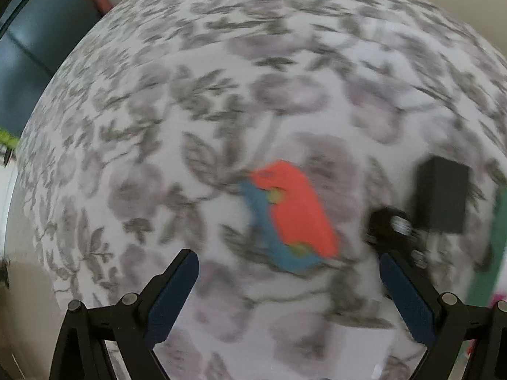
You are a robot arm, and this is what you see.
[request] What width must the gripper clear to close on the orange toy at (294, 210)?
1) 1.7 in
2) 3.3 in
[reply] 1
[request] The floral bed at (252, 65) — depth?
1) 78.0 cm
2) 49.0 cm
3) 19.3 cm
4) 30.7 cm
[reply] 3
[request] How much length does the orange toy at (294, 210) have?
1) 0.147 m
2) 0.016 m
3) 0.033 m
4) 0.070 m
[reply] 4
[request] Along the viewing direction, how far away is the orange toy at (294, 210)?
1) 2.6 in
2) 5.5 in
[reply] 2
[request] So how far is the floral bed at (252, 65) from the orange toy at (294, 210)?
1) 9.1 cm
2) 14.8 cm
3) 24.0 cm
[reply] 2
